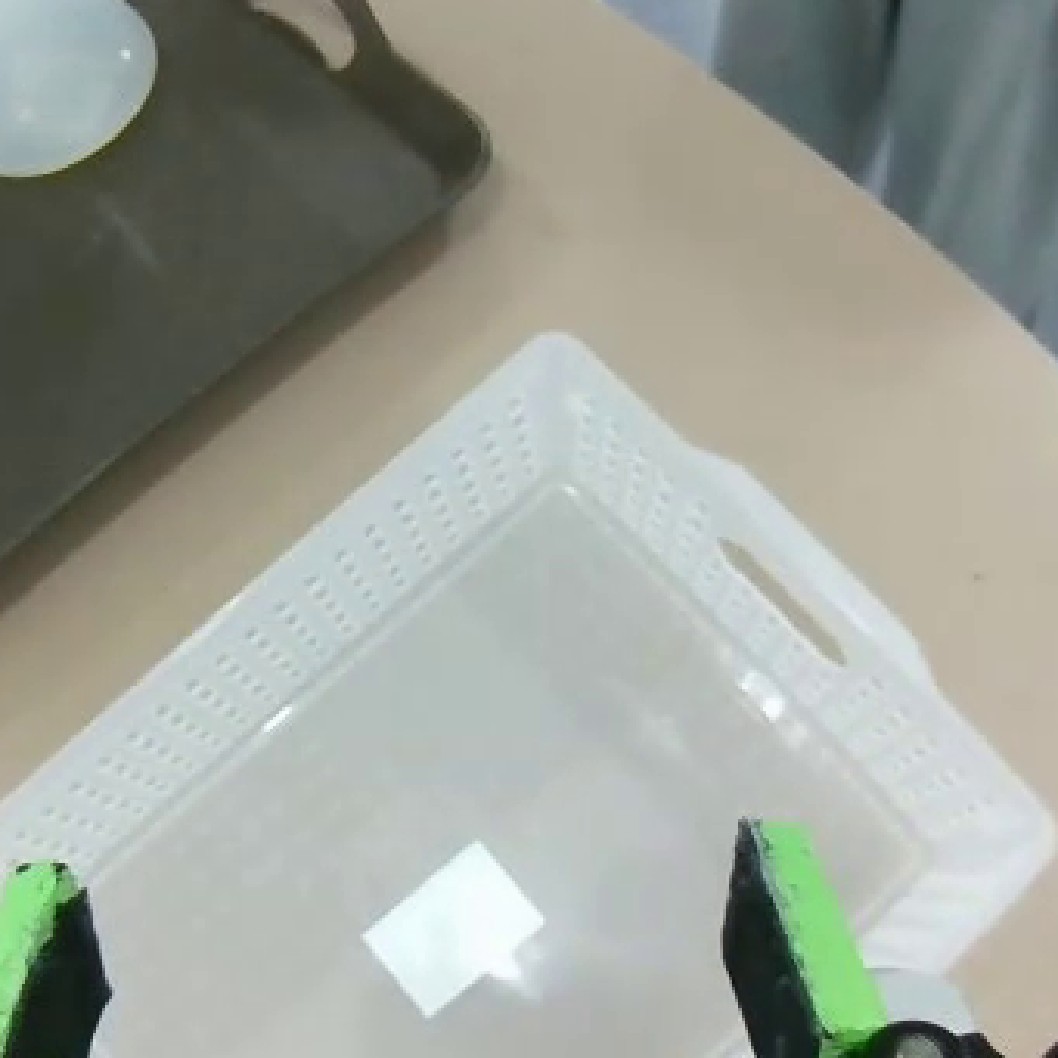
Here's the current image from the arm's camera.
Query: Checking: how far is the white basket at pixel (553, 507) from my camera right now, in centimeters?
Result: 39.7
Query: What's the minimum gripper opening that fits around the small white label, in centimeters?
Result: 5.1
